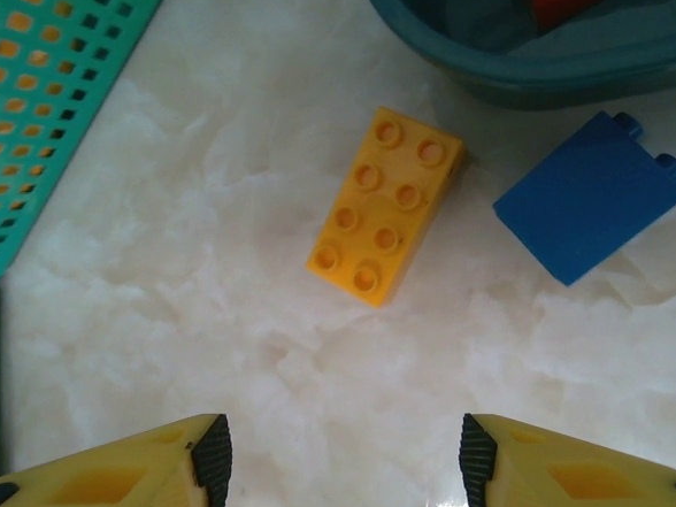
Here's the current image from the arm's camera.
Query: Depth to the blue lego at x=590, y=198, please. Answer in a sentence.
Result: The distance from the camera to the blue lego at x=590, y=198 is 12.3 centimetres.
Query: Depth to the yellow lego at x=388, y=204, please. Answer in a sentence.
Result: The distance from the camera to the yellow lego at x=388, y=204 is 15.6 centimetres.
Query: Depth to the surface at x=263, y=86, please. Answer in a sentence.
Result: The distance from the camera to the surface at x=263, y=86 is 19.3 centimetres.
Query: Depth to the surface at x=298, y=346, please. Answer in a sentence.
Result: The distance from the camera to the surface at x=298, y=346 is 19.0 centimetres.
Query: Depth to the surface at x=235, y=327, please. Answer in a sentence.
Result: The distance from the camera to the surface at x=235, y=327 is 20.0 centimetres.
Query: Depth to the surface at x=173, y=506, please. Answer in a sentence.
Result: The distance from the camera to the surface at x=173, y=506 is 6.4 centimetres.
